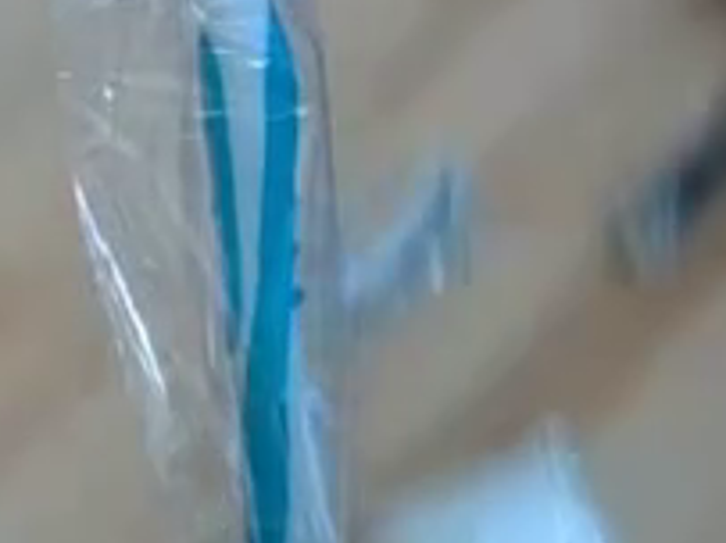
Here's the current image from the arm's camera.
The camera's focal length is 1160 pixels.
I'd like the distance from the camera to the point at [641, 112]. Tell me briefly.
The range from the camera to the point at [641, 112] is 404 millimeters.
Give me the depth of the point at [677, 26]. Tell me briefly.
The camera sees the point at [677, 26] at a depth of 424 millimeters.
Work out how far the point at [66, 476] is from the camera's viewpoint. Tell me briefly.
Seen from the camera, the point at [66, 476] lies at a depth of 282 millimeters.
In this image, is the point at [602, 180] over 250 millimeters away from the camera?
Yes
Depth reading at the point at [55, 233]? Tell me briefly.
The point at [55, 233] sits 302 millimeters from the camera.
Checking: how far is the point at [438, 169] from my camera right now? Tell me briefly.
The camera is separated from the point at [438, 169] by 361 millimeters.
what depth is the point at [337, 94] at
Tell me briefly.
The depth of the point at [337, 94] is 355 millimeters.
